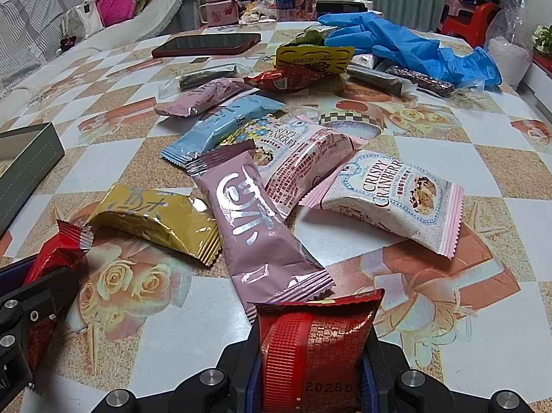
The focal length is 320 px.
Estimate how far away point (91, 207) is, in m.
0.17
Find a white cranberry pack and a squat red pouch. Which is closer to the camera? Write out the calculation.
White cranberry pack: at (392, 195), depth: about 14.8 cm
Squat red pouch: at (315, 358), depth: about 8.5 cm
Depths: 8.5 < 14.8
Closer: squat red pouch
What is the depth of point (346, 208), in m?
0.15
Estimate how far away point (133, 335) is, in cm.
12.0
